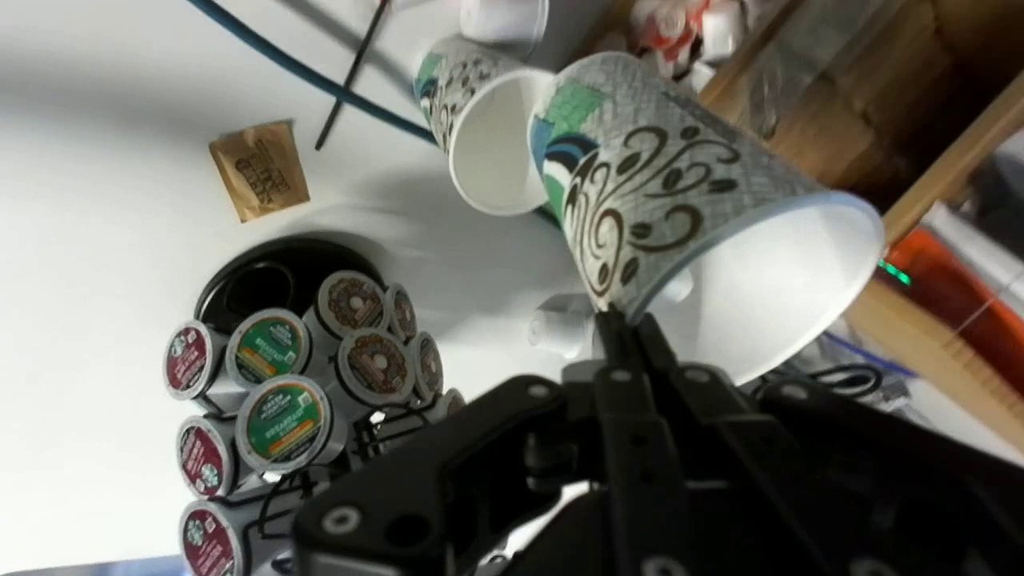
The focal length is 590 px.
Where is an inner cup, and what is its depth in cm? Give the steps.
Pixel: (496, 177)
Edges: (496, 214), (504, 74)
Apparent size = sqrt((504 - 496)**2 + (214 - 74)**2) = 140 px
Physical size ~ 7.6 cm
Depth = focal length * physical size / apparent size = 590 * 7.6 / 140 = 32.0 cm
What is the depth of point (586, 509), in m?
0.091
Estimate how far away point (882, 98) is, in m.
0.360
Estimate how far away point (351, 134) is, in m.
0.409
